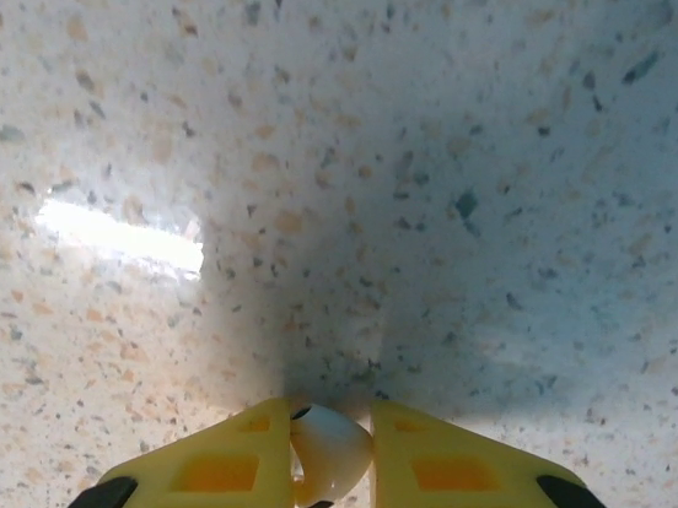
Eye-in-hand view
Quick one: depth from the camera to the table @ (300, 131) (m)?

Roughly 0.067m.

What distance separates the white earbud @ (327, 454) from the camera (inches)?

Roughly 3.3in.

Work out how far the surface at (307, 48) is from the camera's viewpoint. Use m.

Roughly 0.062m.

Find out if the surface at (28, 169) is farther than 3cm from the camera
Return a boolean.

True

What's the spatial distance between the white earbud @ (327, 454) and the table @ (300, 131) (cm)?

Roughly 5.4cm.

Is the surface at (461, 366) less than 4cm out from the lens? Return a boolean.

False

